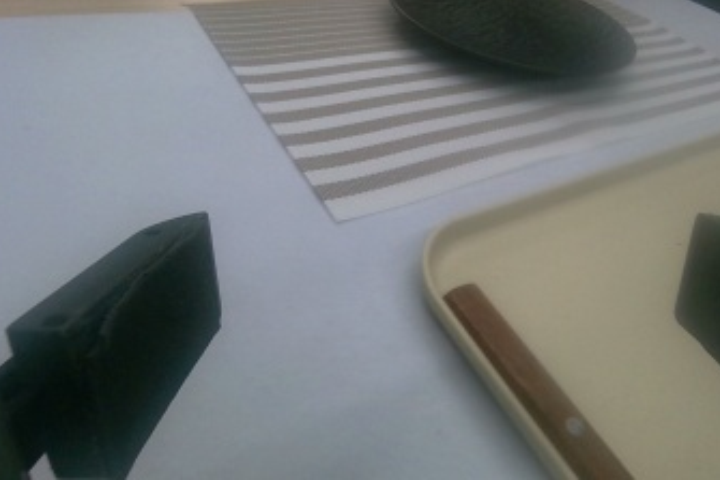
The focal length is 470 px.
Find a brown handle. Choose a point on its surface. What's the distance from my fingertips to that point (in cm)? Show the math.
Where the fingertips would meet: pixel (437, 252), depth: about 11.4 cm
Brown handle: pixel (527, 377), depth: about 15.6 cm
Forward = object depth - fingertip depth = 15.6 - 11.4 = 4.2 cm
Right of the fingertips: about 3.4 cm
Down from the fingertips: about 4.5 cm
Total distance = sqrt(forward^2 + right^2 + down^2) = sqrt(4.2^2 + 3.4^2 + 4.5^2) = 7.0 cm
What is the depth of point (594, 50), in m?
0.38
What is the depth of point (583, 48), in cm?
38.3
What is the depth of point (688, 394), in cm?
17.7
